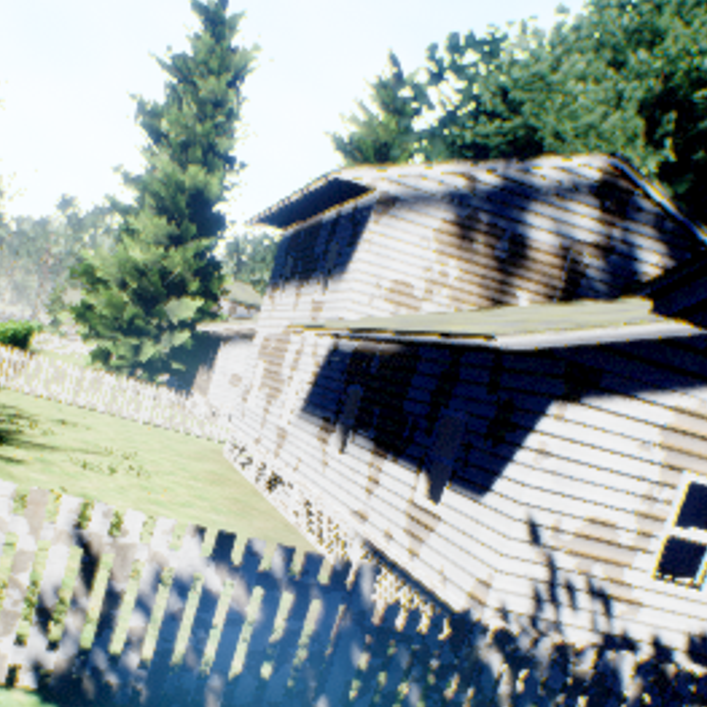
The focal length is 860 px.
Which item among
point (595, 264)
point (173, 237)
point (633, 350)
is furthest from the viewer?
point (173, 237)

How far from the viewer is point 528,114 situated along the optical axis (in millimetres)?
36589

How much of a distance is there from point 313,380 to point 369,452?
5443mm

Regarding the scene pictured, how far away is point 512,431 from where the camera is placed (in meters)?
12.0

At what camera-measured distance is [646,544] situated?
11858 millimetres

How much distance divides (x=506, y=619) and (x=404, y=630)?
3.43 m

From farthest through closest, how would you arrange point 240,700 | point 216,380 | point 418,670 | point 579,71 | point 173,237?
1. point 173,237
2. point 216,380
3. point 579,71
4. point 418,670
5. point 240,700

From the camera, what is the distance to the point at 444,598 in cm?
1202

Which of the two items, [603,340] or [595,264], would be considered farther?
[595,264]

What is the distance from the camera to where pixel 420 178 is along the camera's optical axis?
21.3m

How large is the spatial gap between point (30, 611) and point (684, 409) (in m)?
8.58

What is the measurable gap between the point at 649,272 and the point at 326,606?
17.3m

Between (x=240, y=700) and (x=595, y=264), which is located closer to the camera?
(x=240, y=700)

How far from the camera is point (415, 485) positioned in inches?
564

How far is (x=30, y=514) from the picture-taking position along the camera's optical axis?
7191mm

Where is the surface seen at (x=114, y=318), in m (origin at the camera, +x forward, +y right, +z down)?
(47.46, -13.46, -1.92)

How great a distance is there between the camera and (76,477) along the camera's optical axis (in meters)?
18.5

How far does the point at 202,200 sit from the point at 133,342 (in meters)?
9.01

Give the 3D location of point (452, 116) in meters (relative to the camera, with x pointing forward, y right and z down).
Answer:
(41.80, 4.08, -10.25)

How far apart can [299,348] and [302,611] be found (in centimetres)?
1625

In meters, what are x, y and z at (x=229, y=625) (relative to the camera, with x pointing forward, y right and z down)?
(7.78, -1.16, 2.56)

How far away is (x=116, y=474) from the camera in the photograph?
20.3 meters

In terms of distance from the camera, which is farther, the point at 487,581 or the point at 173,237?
the point at 173,237
